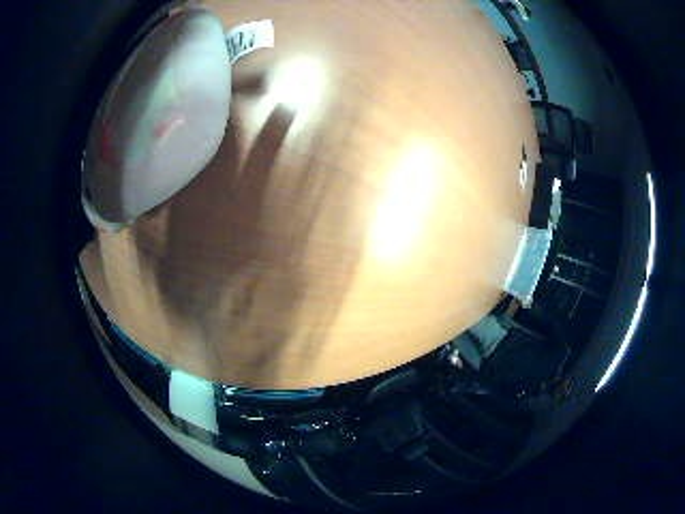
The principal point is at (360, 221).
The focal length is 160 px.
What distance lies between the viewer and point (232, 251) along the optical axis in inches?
4.13

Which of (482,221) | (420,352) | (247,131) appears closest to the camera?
(247,131)

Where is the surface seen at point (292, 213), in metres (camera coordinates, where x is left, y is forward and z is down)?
(0.057, 0.123, -0.004)

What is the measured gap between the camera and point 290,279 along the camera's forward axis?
134 millimetres

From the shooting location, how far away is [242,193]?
0.333 ft

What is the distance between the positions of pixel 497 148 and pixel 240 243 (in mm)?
478

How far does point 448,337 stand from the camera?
0.406 metres

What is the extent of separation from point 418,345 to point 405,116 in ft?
1.473

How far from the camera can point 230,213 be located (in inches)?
3.91

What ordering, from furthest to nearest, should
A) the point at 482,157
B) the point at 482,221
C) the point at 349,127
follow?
the point at 482,221, the point at 482,157, the point at 349,127

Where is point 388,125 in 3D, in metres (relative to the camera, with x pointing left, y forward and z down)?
(-0.026, 0.143, -0.092)

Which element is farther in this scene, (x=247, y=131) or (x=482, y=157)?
(x=482, y=157)

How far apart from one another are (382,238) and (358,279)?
0.052 meters

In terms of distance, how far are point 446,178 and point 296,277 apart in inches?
8.53

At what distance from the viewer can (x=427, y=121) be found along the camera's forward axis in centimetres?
16.4

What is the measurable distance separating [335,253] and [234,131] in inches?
5.26

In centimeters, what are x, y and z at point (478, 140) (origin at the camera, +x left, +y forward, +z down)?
(-20.7, 22.7, -13.9)

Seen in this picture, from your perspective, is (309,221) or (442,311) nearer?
(309,221)

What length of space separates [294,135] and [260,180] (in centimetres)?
4.3

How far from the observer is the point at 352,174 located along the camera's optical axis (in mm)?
139

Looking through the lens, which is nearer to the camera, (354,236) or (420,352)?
(354,236)

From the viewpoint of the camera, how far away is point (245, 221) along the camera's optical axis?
0.348ft

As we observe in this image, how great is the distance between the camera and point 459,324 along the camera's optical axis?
1.370 ft
